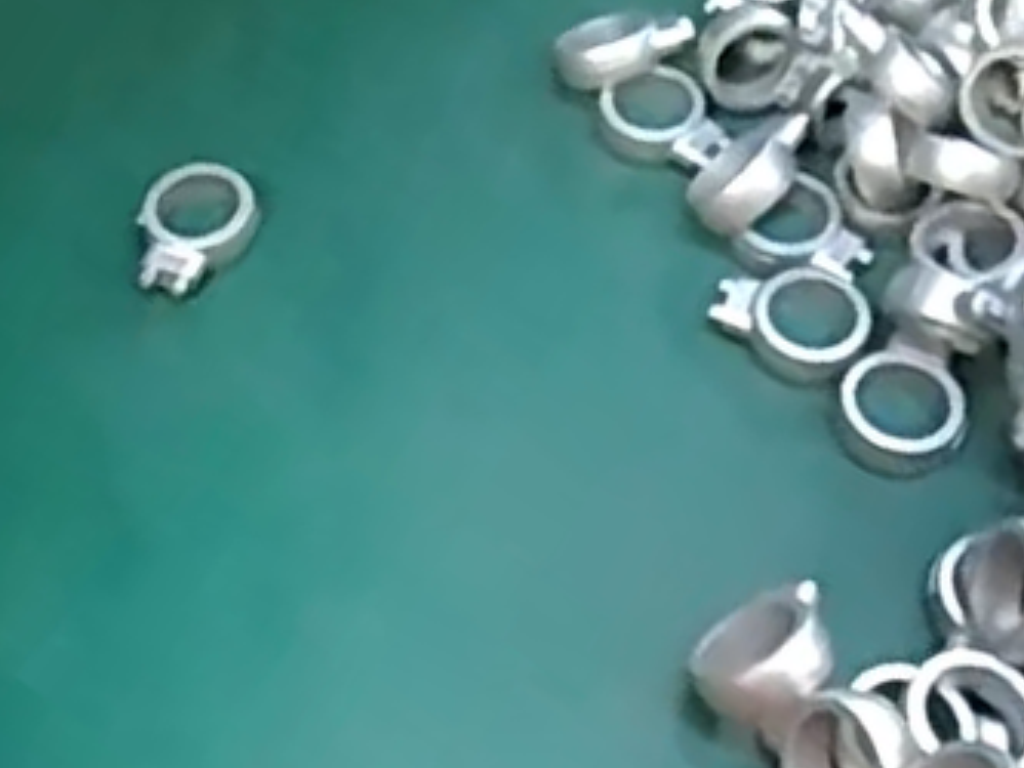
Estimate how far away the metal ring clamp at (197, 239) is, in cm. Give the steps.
Edge pixels: (186, 163), (186, 299)
Real size ~ 3.2 cm
Size in the image = 299 - 163 = 136 px
Focal length ~ 1770 px
Distance = focal length * real size / size in the image = 1770 * 3.2 / 136 = 41.6 cm
